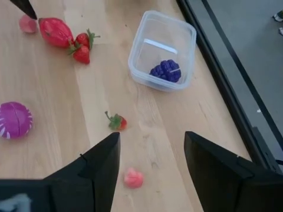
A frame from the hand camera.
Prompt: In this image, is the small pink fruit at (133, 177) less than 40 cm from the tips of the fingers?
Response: yes

